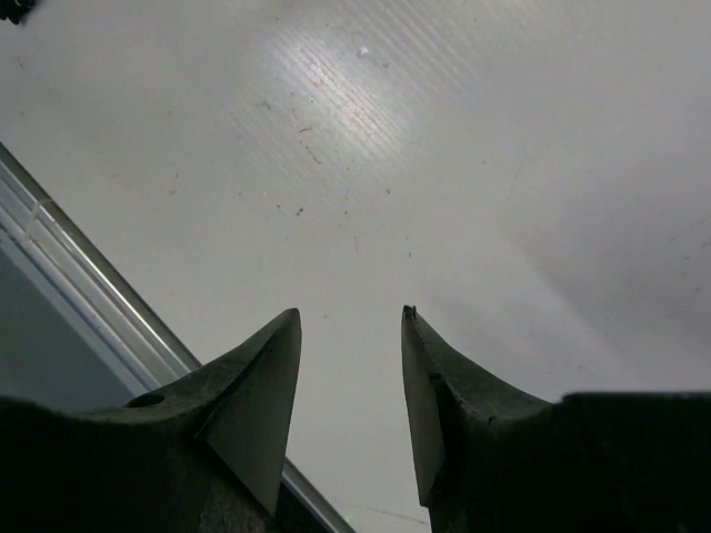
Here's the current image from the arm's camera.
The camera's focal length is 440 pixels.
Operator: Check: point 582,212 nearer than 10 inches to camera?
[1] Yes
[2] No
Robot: 1
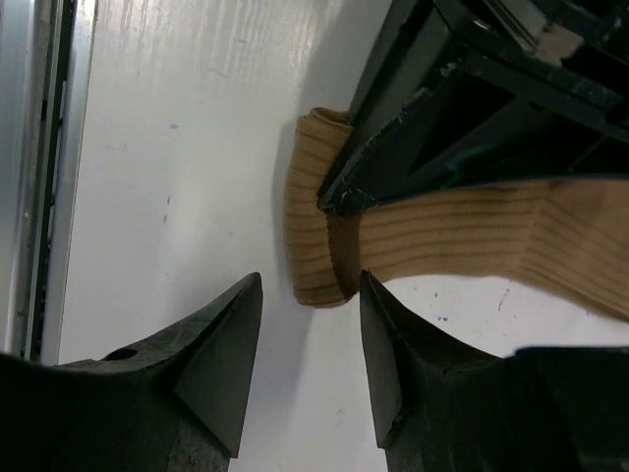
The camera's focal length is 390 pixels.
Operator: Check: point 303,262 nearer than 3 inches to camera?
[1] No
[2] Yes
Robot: 1
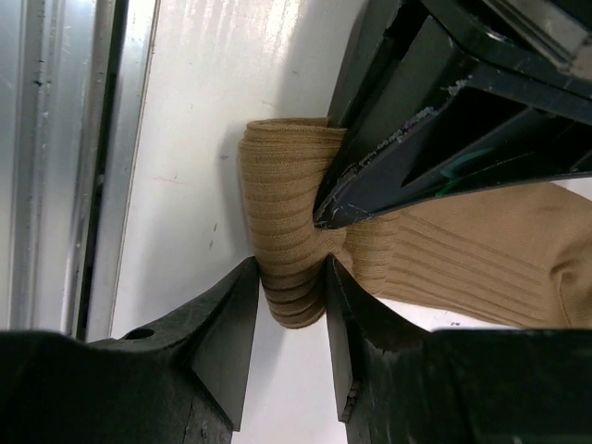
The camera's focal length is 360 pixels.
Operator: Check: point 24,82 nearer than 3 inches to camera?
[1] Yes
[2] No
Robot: 2
